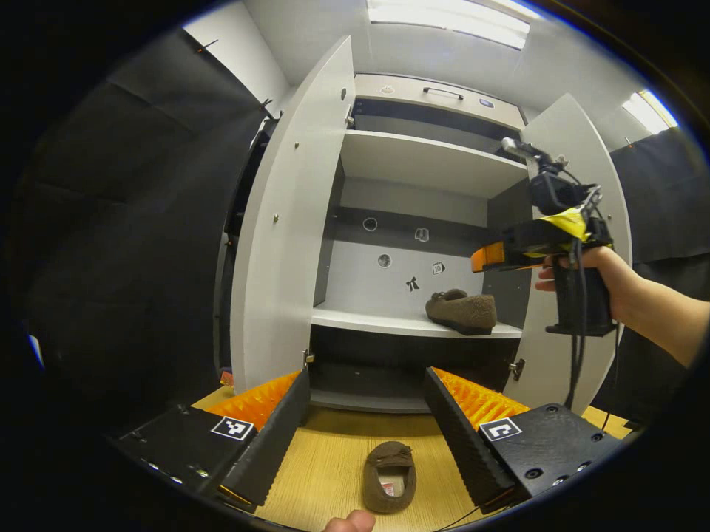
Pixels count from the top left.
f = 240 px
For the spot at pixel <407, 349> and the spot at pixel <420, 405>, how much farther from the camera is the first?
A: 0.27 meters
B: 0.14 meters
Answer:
A
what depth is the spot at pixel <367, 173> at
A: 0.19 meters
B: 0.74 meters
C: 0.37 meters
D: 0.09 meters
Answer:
B
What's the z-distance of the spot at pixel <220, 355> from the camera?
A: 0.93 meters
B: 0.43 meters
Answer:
A
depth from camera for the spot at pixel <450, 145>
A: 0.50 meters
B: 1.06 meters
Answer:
A
